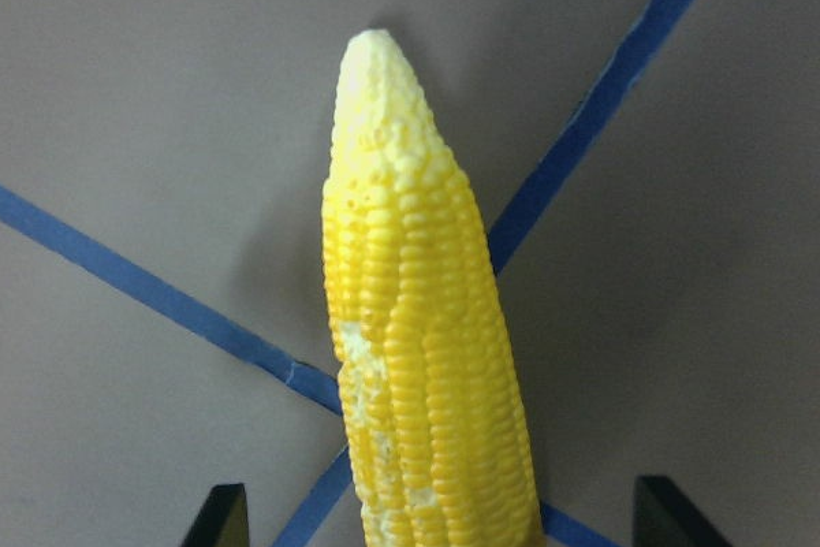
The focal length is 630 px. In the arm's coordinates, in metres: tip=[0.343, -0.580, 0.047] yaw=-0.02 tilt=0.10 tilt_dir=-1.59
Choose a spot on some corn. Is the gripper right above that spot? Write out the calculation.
Corn: at (429, 389)
Spot straight below the gripper: (435, 495)
Offset right in the image: about -0.002 m
Offset up in the image: about 0.028 m
Image right, in the arm's axes = (cos(yaw), sin(yaw)) = (cos(-0.02), sin(-0.02)) = (1.000, -0.020)
Image up, in the arm's axes = (-sin(yaw), cos(yaw)) = (0.020, 1.000)
Move = offset right * image right + offset up * image up = -0.002 * (1.000, -0.020) + 0.028 * (0.020, 1.000) = (-0.001, 0.028) m
New position = tip + move = (0.343, -0.580) + (-0.001, 0.028) = (0.342, -0.552) m
Length of the move = sqrt((-0.001)^2 + 0.028^2) = 0.028 m
Lined up (within 0.02 m)? 0.028 >= 0.02, so no
